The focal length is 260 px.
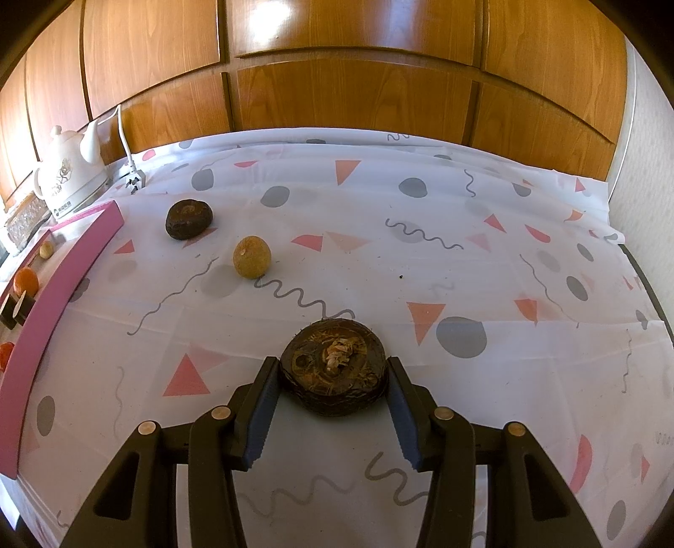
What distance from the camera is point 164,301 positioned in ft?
0.488

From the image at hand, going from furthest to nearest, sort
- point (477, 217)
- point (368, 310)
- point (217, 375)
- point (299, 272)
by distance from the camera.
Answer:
point (477, 217)
point (299, 272)
point (368, 310)
point (217, 375)

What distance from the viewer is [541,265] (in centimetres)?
17.7

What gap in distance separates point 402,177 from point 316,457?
0.248 m

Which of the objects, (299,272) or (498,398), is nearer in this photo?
(498,398)

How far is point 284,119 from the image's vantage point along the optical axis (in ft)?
1.103

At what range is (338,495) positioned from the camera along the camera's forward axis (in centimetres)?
8.1

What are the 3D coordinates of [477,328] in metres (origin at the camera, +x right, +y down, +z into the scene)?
(0.087, 0.020, 0.135)

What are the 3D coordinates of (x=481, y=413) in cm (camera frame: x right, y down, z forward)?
(7.4, 5.8, 10.2)

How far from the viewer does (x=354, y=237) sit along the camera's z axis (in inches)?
7.61

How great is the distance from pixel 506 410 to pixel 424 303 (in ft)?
0.264

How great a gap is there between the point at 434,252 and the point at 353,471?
0.157 m

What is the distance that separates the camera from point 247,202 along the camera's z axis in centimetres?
23.1

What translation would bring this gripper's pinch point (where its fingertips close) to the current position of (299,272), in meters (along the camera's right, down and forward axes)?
(-0.021, -0.050, 0.038)

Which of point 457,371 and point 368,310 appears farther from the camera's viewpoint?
point 368,310

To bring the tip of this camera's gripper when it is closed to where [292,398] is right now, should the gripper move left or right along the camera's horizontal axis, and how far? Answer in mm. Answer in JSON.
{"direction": "left", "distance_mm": 19}

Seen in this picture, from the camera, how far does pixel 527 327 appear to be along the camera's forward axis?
134 mm

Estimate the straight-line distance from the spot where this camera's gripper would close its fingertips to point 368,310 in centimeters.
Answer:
3.8

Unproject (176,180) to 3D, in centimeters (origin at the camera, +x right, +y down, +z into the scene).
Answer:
(-18.8, -13.8, 25.4)

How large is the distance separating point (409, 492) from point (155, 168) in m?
0.525

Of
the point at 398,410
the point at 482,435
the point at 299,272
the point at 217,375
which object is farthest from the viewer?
the point at 299,272

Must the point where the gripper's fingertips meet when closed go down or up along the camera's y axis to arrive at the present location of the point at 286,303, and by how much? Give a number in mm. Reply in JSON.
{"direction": "up", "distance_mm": 31}

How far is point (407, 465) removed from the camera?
89 mm

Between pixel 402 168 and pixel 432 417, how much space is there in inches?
9.30

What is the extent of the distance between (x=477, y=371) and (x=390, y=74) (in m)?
0.389

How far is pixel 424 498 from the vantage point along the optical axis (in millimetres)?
78

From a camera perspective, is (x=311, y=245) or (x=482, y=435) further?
(x=311, y=245)
